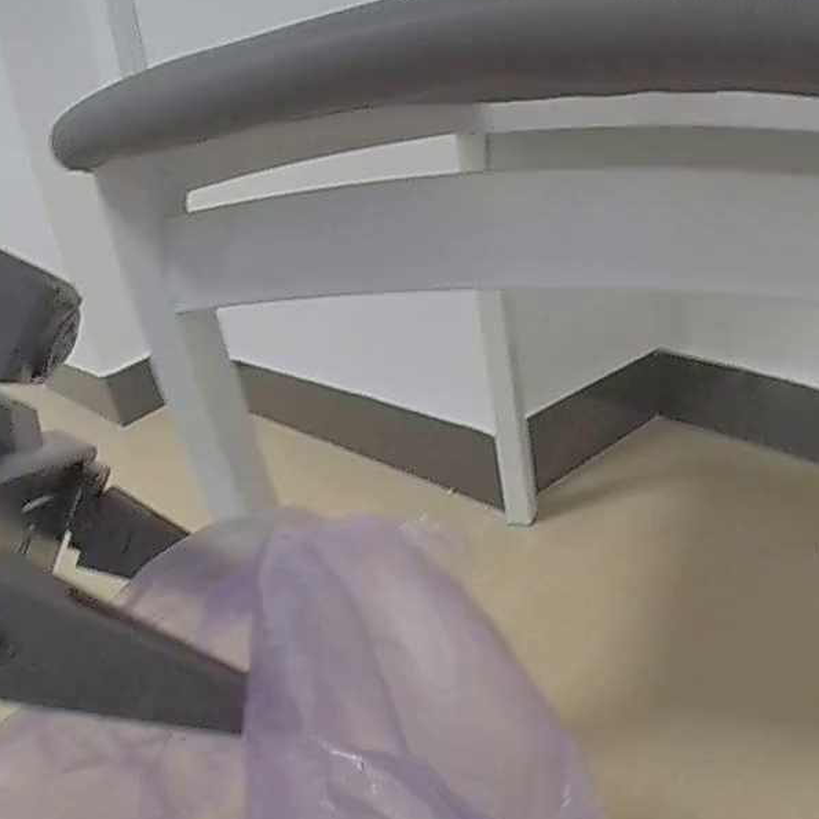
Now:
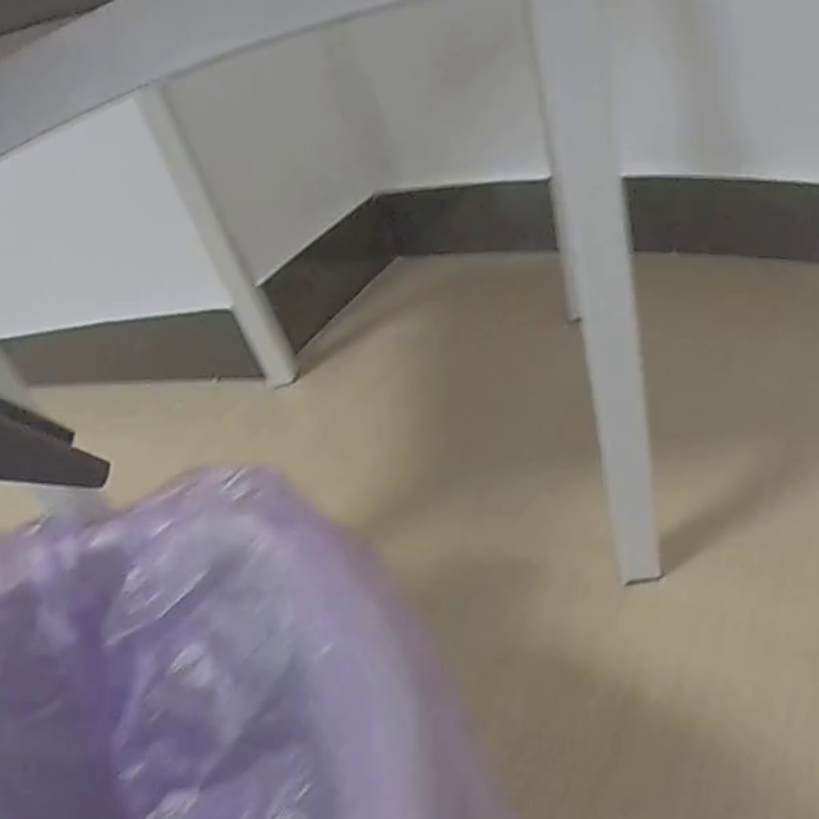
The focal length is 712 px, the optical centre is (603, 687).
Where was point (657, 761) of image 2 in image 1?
out of view
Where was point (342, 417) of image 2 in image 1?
[570, 584]
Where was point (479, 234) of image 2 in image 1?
[741, 417]
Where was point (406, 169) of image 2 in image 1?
[697, 332]
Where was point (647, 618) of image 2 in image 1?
out of view
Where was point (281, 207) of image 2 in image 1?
[568, 345]
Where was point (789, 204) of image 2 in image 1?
out of view
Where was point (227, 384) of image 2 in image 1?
[463, 501]
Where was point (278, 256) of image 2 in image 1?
[553, 391]
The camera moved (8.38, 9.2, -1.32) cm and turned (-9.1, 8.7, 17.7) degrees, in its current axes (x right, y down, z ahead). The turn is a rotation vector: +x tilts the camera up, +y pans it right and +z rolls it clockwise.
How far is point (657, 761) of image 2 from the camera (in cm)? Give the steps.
In image 1: out of view, so can't triangulate
Depth by eye: about 40.5 cm
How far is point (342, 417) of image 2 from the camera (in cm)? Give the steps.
In image 1: (570, 584)
Lens distortion: too large to triangulate
Depth by eye: about 64.0 cm
